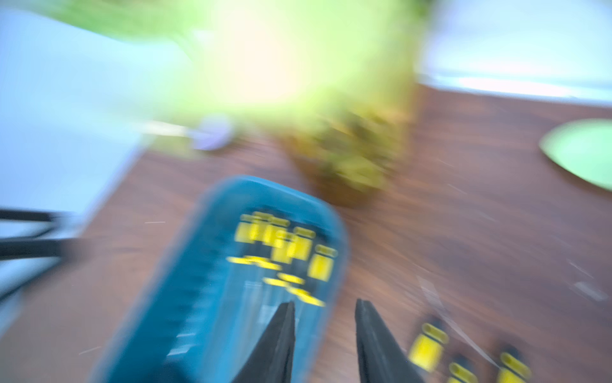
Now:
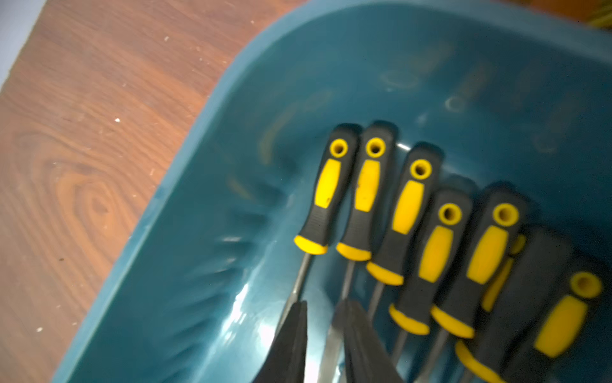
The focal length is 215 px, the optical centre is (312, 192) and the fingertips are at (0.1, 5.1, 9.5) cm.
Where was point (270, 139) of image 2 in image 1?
[220, 222]
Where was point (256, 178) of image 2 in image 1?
[215, 238]
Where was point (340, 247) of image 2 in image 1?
[247, 257]
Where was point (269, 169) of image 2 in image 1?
[219, 230]
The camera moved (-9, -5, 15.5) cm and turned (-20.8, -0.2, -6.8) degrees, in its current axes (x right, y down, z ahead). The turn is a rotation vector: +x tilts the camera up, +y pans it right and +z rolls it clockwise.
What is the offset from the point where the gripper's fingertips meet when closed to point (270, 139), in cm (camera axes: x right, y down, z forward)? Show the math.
Match in image 1: (220, 222)
Lens distortion: small
Without the rotation = (220, 222) rotated by (20.8, 0.2, 6.8) degrees = (220, 132)
Parallax in x = 220 - 270 = -50 px
Pixels from centre = 220 - 312 = -92 px
Depth = (focal length * move right - pixels from centre * move ahead) / parallax = (215 * (-9) - (-92) * 15.5) / (-50) = (-1935 - (-1426)) / (-50) = -509 / (-50) = 10.2 cm
Right of the camera ~ -2.0 cm
Down from the camera ~ -2.3 cm
Offset = (right, down, depth) - fingertips = (-2.0, -2.3, 10.2) - (0.1, 5.1, 9.5) = (-2.1, -7.4, 0.7) cm
Between the fingers? no
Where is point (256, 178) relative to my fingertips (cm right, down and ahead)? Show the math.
Match in image 1: (215, 238)
Lens distortion: small
Without the rotation = (215, 238) rotated by (20.8, 0.2, 6.8) degrees = (216, 147)
Parallax in x = 216 - 256 = -40 px
Pixels from centre = 216 - 312 = -96 px
Depth = (focal length * move right - pixels from centre * move ahead) / parallax = (215 * (-9) - (-96) * 15.5) / (-40) = (-1935 - (-1488)) / (-40) = -447 / (-40) = 11.2 cm
Right of the camera = (x - centre x) * depth / focal length = (256 - 312) * 11.2 / 215 = -2.9 cm
Down from the camera = (y - centre y) * depth / focal length = (178 - 192) * 11.2 / 215 = -0.7 cm
Offset = (right, down, depth) - fingertips = (-2.9, -0.7, 11.2) - (0.1, 5.1, 9.5) = (-3.0, -5.8, 1.7) cm
Between the fingers? no
